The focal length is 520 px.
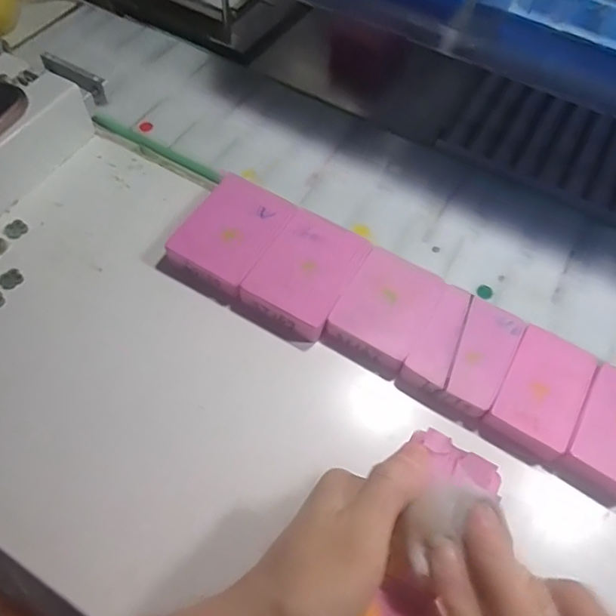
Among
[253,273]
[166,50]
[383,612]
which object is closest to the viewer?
[383,612]

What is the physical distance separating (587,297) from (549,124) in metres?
0.182

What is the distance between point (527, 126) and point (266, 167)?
0.765 feet

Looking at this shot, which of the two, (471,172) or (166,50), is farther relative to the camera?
(166,50)

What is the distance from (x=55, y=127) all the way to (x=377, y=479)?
1.086 ft

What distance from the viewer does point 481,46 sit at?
0.322 m

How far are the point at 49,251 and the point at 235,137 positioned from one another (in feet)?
0.528

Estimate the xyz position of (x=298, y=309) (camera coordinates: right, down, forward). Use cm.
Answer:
(-0.6, 0.1, 32.1)

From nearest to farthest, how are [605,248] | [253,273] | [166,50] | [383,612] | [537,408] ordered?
1. [383,612]
2. [537,408]
3. [253,273]
4. [605,248]
5. [166,50]

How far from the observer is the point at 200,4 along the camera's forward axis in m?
0.465

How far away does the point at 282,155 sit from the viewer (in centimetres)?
39.9

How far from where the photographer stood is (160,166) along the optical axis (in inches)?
15.69

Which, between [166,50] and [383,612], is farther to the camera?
[166,50]

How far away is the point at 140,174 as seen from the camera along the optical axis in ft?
1.285

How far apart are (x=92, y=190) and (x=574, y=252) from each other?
350 mm

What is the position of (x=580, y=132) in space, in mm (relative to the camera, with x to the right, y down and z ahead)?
(234, -151, 447)

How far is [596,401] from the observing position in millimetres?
301

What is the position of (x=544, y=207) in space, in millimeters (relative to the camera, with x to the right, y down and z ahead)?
(177, -75, 388)

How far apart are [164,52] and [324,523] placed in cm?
41.5

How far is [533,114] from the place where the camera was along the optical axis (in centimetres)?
45.5

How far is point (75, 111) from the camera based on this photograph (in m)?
0.382

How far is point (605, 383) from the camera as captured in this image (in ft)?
1.008

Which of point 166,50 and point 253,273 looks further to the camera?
point 166,50
